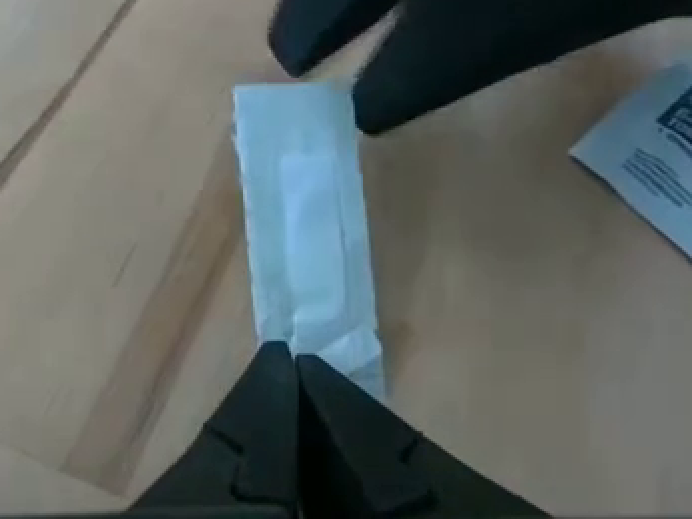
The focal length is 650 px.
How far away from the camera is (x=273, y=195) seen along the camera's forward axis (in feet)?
0.364

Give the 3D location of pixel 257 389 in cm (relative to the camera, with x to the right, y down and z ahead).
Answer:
(-1.2, 1.7, 8.6)

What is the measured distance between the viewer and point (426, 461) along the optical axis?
0.232 ft

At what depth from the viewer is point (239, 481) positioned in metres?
0.063

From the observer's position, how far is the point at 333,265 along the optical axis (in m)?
0.111

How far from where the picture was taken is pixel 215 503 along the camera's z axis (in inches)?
2.30

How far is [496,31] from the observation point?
98mm

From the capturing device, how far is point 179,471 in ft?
0.212

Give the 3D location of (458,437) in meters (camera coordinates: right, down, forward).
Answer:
(0.017, 0.028, 0.104)

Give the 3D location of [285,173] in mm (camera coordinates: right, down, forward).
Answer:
(-11, -15, 111)

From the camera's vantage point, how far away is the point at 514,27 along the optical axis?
0.097m

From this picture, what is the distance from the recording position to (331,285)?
4.36 inches
